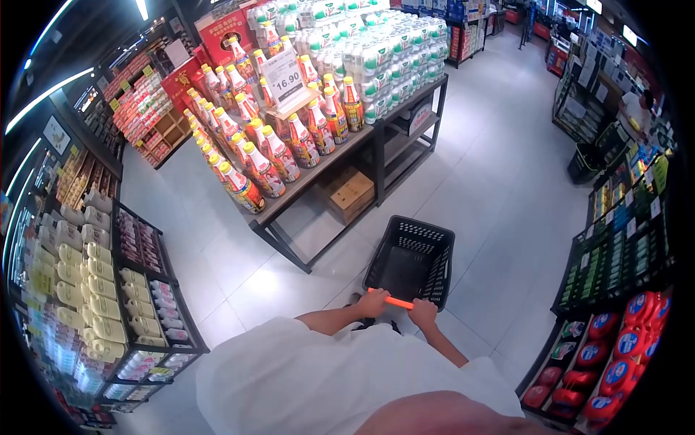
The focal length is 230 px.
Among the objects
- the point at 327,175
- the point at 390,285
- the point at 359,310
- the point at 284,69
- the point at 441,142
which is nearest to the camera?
the point at 359,310

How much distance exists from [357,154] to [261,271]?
1184 millimetres

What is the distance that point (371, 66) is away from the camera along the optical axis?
2.614 ft

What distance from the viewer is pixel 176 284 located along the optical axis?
172.2 centimetres

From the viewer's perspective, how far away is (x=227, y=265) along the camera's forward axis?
1.828 metres

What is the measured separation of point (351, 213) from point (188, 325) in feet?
5.830

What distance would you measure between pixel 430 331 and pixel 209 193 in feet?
7.989

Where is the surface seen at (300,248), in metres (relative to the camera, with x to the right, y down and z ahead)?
(-0.319, 0.337, 1.709)

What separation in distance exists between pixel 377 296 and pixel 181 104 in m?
1.928

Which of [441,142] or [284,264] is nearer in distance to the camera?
[284,264]

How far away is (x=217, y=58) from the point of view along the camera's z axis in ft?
3.300

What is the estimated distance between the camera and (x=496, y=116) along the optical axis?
198.7cm

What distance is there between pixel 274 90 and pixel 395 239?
1110 mm

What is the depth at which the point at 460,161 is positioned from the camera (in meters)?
1.804

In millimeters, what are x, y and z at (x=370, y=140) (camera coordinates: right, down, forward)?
(171, -382, 1301)

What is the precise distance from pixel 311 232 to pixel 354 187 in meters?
0.515

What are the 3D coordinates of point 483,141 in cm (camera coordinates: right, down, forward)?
(139.9, -62.5, 182.3)

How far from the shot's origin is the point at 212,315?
1535mm

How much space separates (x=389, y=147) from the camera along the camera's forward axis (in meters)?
1.482

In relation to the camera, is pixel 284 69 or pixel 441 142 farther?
pixel 441 142

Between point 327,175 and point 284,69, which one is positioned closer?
point 284,69

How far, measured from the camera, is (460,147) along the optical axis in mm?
1875

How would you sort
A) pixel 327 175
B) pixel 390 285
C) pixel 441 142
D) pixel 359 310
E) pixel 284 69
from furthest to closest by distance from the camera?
pixel 441 142 → pixel 327 175 → pixel 390 285 → pixel 284 69 → pixel 359 310
